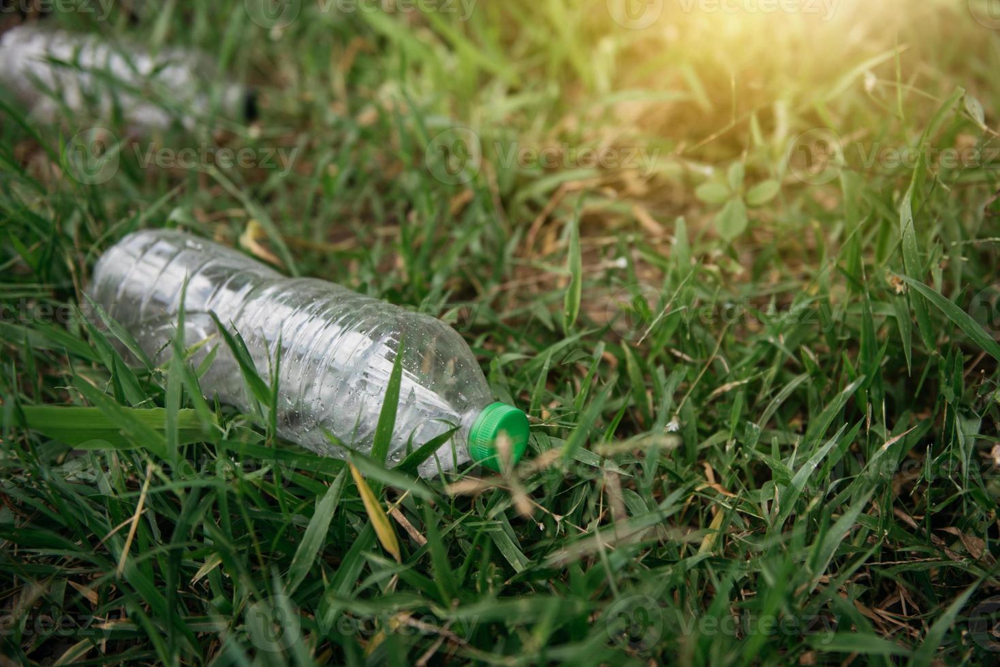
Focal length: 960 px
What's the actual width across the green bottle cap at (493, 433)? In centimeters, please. 2.8 cm wide.
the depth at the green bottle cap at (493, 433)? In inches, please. Roughly 15.6 in from the viewpoint.
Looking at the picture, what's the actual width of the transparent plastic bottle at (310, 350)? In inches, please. My estimate is 3.0 in.
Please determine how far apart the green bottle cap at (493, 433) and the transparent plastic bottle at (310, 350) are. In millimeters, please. About 114 mm, straight-line.
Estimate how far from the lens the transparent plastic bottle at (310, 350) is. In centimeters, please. I'd estimate 46.1 cm.
